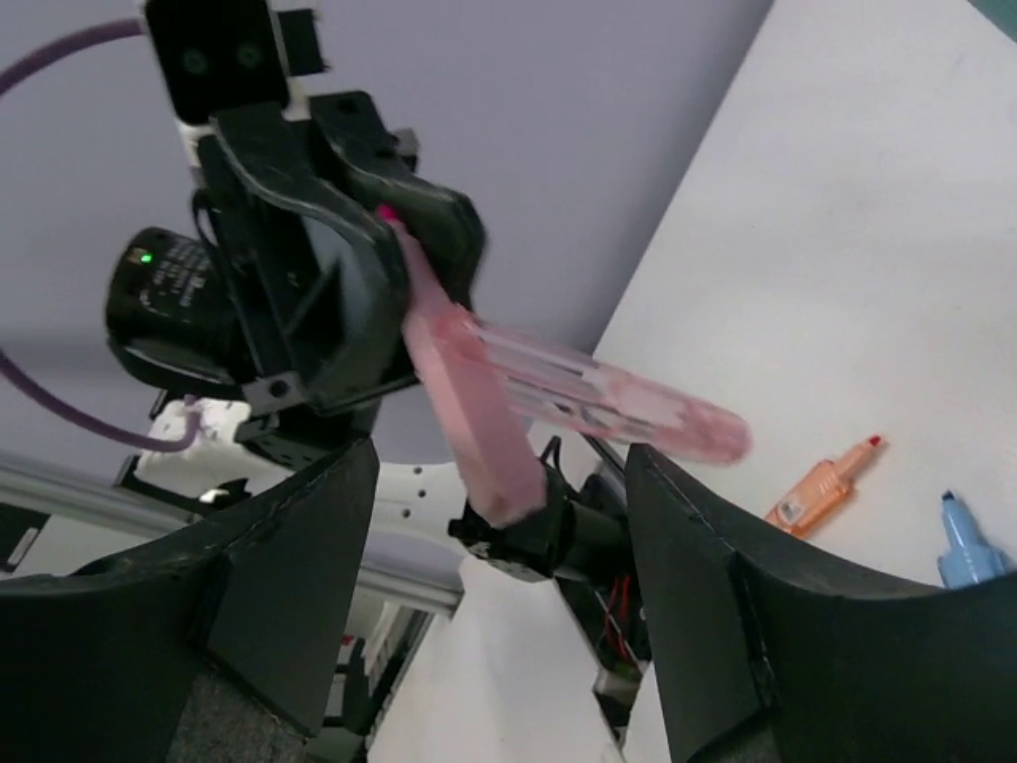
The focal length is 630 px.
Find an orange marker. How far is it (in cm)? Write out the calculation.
Position in the image: (823, 488)
Edge pixels: (812, 468), (844, 499)
Size in the image = √((844 − 812)² + (499 − 468)²) = 45 px
Real size ≈ 2.6 cm
Depth = focal length × real size ÷ size in the image = 630 × 2.6 ÷ 45 = 36.4 cm
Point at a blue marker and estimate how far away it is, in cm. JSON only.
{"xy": [973, 563], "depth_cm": 28.1}
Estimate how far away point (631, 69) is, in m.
0.713
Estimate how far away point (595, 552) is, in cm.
50.6
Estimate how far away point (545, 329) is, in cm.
77.8
